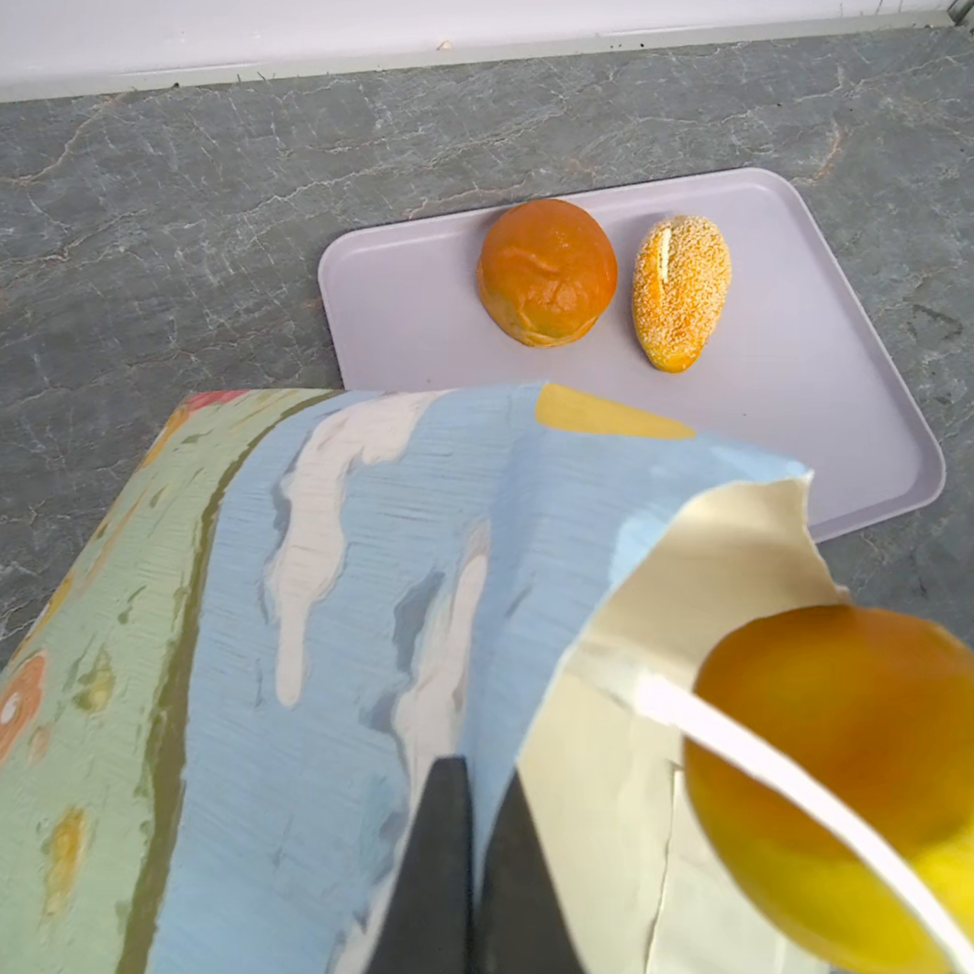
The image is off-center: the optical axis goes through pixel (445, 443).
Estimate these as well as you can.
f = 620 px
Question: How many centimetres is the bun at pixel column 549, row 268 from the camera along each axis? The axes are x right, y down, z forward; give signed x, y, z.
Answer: (5.6, -10.1, 38.7)

